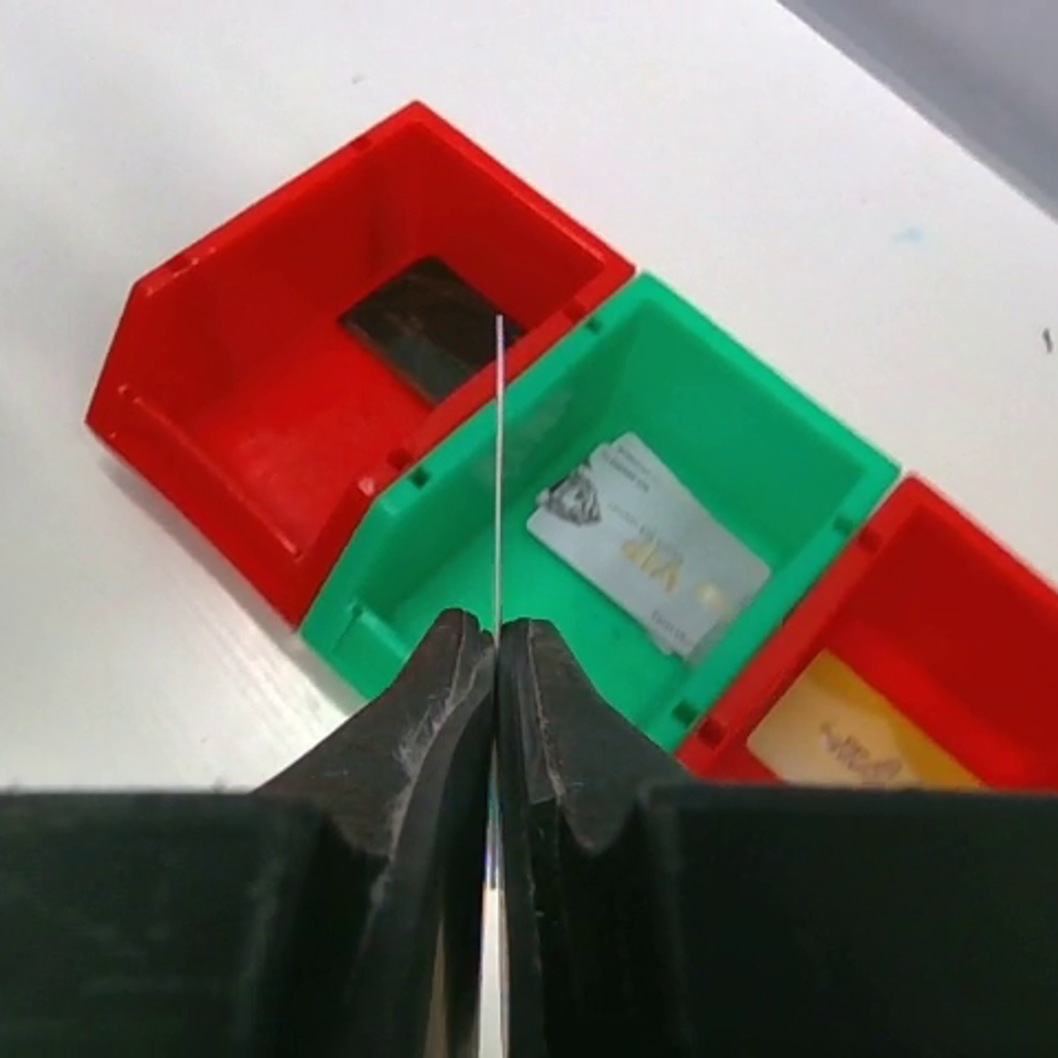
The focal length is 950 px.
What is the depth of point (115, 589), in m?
0.364
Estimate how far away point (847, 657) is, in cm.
38.0
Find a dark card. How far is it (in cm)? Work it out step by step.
Location: (424, 318)
Opposite edges: (392, 366), (466, 284)
Size in the image = sqrt((466 - 392)^2 + (366 - 284)^2) = 110 px
Physical size ≈ 5.0 cm
Depth = focal length * physical size / size in the image = 950 * 5.0 / 110 = 43.2 cm
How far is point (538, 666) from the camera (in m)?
0.117
